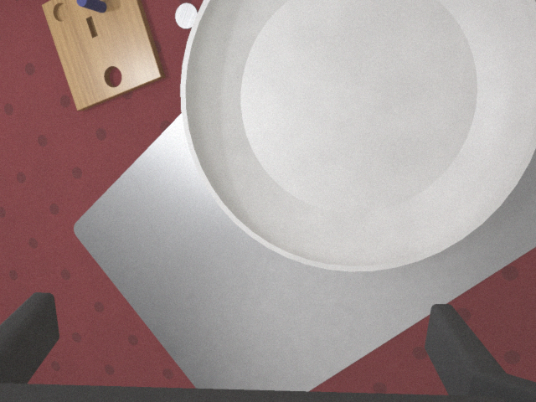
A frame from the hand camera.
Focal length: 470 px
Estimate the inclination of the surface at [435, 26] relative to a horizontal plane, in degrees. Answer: 0
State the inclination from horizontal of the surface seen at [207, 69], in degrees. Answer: 44
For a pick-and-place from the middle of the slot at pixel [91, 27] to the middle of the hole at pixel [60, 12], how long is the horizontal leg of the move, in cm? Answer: 3.7
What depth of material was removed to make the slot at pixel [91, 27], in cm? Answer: 0.7
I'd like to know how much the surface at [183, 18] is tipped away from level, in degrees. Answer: 0
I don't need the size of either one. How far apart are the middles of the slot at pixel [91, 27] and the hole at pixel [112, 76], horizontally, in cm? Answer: 5.0
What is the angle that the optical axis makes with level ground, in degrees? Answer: 70
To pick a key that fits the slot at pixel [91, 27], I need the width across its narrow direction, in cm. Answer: 0.7
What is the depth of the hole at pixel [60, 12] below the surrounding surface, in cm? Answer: 0.5
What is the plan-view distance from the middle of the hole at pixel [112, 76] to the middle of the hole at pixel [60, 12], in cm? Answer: 8.1
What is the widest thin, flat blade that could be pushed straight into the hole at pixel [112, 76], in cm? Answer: 2.0
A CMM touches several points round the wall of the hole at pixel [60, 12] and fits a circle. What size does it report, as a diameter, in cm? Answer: 1.7
